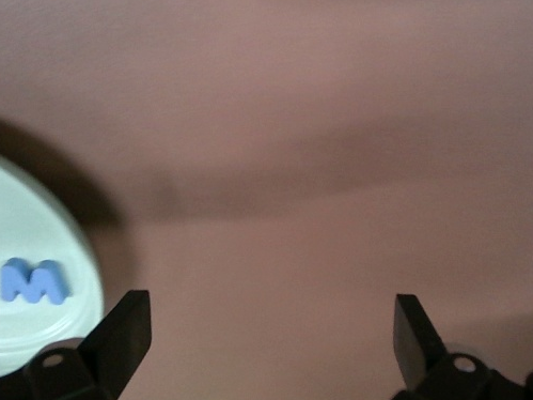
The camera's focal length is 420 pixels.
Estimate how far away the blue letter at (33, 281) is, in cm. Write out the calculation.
Physical size ≈ 3.8 cm
Endpoints: (0, 279), (64, 283)
Size in pixels = √((64 - 0)² + (283 - 279)²) = 64 px
Depth = focal length × physical size / size in pixels = 420 × 3.8 / 64 = 24.9 cm
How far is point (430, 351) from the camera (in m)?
0.115
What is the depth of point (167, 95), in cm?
21.6
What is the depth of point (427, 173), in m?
0.241
